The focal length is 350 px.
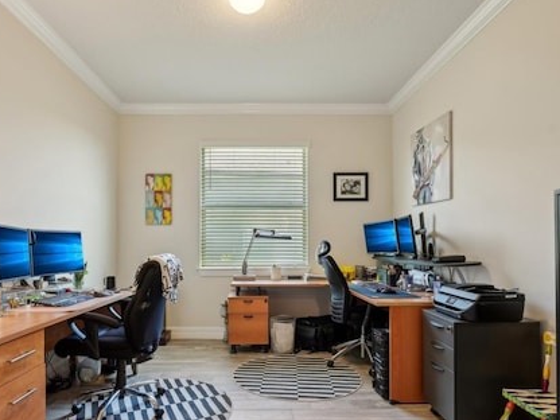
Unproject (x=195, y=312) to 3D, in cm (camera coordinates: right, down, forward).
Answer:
(-101, 123, 407)

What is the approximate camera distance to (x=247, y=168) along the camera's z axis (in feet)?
14.2

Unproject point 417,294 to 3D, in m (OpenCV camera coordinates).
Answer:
(1.11, 0.69, 2.89)

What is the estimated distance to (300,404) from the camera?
242 centimetres

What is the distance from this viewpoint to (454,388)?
2056mm

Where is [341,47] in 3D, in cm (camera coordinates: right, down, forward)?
(50, -133, 310)

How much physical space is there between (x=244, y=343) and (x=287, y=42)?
2.83m

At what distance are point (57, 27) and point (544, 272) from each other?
12.0 ft

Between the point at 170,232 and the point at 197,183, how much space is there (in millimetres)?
660

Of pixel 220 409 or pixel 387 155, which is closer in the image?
pixel 220 409

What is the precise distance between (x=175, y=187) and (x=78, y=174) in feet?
3.75

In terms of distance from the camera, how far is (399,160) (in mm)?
4174

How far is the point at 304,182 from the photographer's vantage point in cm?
435

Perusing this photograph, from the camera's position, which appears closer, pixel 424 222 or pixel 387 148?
pixel 424 222

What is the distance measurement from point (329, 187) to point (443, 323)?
2.38 m

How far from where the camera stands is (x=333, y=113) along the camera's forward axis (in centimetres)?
439

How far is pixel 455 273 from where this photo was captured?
2.91m

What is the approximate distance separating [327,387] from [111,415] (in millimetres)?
1593

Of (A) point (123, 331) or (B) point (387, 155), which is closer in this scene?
(A) point (123, 331)

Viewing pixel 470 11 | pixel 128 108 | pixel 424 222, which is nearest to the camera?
pixel 470 11

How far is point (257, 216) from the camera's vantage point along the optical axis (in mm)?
4283

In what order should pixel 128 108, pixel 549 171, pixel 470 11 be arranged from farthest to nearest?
pixel 128 108 > pixel 470 11 > pixel 549 171

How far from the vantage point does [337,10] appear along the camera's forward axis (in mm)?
2604
